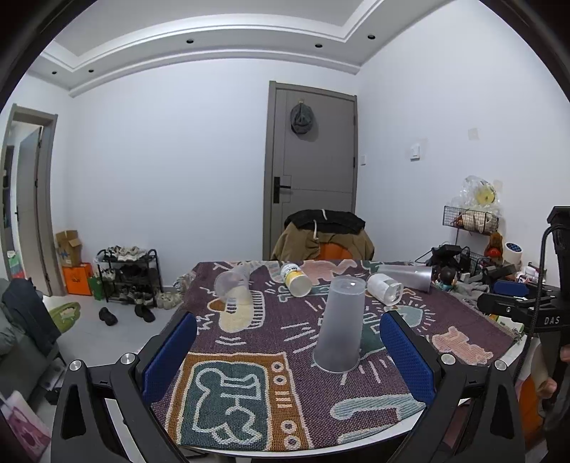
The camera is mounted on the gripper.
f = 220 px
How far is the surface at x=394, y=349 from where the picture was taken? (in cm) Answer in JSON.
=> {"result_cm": 9.0}
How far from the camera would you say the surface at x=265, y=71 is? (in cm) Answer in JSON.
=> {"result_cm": 156.1}
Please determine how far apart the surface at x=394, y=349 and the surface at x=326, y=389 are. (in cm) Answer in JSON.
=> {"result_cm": 25.0}
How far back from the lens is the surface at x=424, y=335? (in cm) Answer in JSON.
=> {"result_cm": 38.2}
